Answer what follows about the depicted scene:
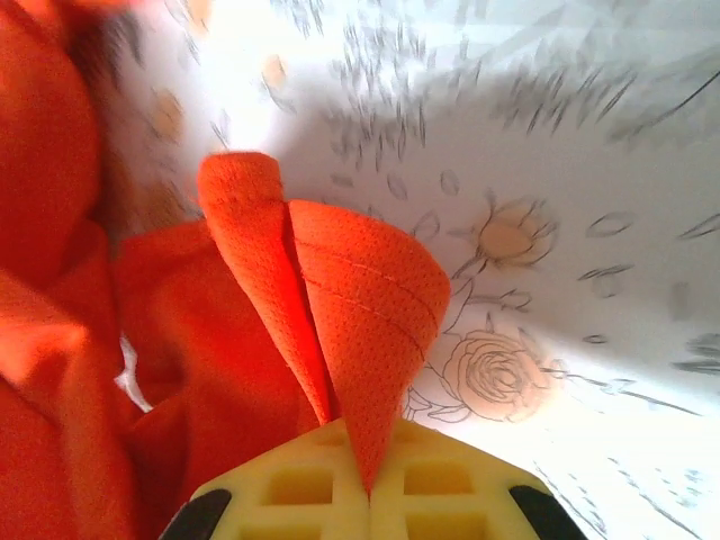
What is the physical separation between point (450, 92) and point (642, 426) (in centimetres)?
9.4

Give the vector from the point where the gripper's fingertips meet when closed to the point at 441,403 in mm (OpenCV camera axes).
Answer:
(22, 4, 37)

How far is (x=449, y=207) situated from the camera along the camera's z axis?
0.12 m

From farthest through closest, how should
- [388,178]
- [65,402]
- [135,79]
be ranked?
[135,79] → [65,402] → [388,178]

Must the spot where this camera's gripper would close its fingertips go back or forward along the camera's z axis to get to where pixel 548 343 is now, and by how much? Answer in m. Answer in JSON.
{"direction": "forward", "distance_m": 0.018}

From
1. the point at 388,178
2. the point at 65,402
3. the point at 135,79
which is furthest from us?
the point at 135,79

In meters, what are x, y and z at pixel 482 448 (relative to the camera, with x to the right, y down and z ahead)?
(0.034, 0.052, 0.126)

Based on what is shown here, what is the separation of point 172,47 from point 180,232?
6.9cm

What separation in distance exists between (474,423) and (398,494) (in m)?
0.07

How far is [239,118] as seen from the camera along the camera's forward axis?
15.2 centimetres

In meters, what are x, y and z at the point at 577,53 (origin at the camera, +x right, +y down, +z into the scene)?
(0.047, -0.048, 0.096)

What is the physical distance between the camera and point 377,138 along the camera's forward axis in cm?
12.5

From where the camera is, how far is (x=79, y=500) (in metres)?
0.14

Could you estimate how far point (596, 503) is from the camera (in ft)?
0.37

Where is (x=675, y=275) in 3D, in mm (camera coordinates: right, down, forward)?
(68, 1, 94)

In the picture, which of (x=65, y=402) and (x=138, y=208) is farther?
(x=138, y=208)

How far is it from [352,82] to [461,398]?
97 mm

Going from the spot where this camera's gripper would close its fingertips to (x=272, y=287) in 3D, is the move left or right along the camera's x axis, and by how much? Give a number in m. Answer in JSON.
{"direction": "left", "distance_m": 0.022}

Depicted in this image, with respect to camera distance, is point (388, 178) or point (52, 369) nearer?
point (388, 178)

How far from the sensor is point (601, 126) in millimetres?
96

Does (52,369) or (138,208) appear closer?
(52,369)

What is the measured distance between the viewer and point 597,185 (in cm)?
9.9

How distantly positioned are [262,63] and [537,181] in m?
0.10

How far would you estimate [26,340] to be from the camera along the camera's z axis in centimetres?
14.6

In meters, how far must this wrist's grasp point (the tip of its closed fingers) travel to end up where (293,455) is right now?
0.02

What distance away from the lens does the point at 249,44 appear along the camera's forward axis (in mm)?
143

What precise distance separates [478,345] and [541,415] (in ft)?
0.08
